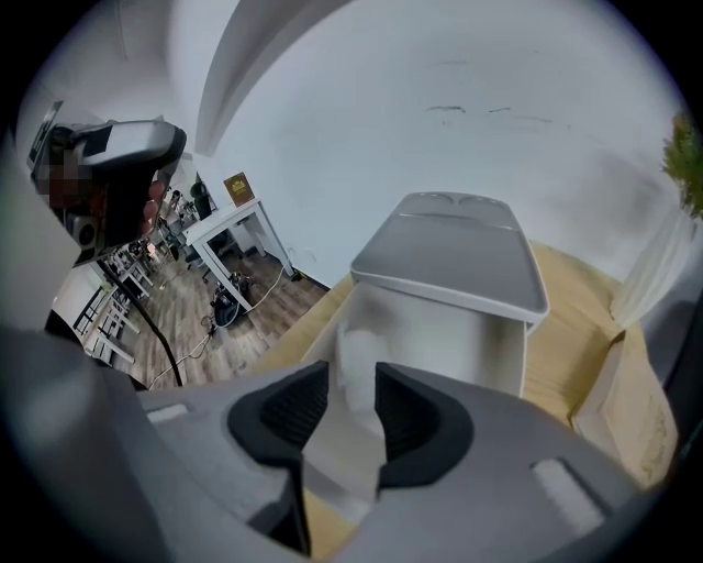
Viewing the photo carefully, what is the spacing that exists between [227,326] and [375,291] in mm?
1484

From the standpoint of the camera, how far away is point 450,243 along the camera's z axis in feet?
0.582

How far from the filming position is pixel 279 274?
147.5 cm

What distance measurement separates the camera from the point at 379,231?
0.231m

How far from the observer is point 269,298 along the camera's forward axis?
129.5 cm

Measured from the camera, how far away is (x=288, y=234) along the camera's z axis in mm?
1096

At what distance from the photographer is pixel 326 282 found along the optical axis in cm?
116.9

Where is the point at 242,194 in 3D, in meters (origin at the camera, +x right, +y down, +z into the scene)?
(-0.804, -0.637, 1.014)

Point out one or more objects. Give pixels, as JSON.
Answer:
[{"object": "open grey box", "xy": [500, 352]}]

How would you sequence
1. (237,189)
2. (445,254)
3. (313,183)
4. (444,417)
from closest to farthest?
1. (444,417)
2. (445,254)
3. (313,183)
4. (237,189)

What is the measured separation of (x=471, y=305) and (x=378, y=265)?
0.101 metres

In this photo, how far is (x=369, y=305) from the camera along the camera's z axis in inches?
7.10

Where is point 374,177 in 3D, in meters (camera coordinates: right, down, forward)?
(0.068, -0.306, 0.444)

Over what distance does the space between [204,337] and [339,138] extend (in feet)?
5.604

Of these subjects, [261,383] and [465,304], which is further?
[465,304]

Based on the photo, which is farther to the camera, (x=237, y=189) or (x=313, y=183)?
(x=237, y=189)

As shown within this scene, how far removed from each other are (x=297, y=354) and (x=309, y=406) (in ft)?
0.498

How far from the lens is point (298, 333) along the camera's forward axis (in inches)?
9.50
